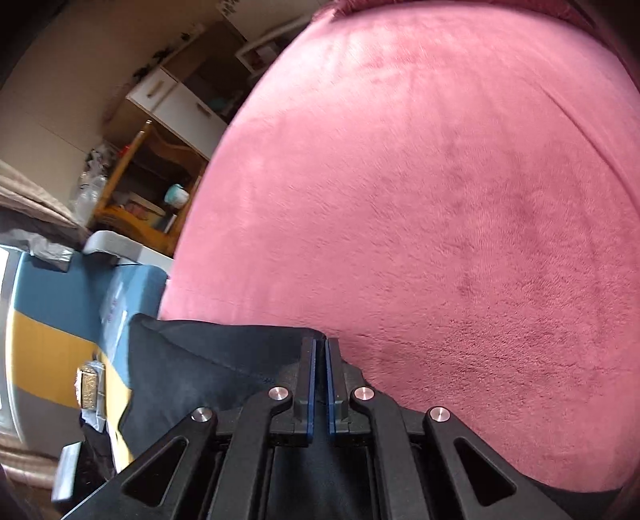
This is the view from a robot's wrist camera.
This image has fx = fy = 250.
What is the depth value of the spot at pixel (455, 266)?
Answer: Maybe 11.2 centimeters.
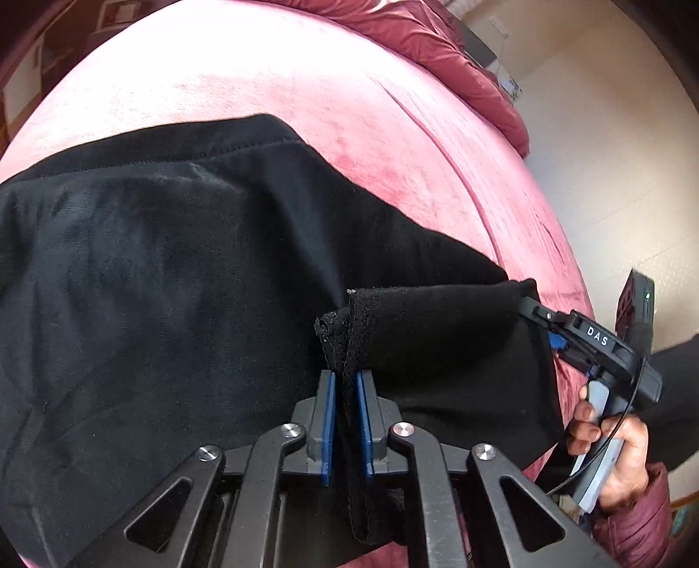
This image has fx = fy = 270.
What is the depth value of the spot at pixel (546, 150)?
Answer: Maybe 136.4 centimeters.
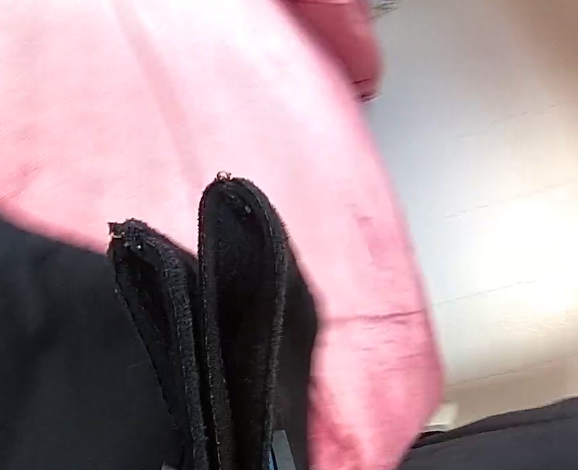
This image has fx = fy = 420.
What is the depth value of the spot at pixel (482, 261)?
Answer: Maybe 186.6 centimeters.
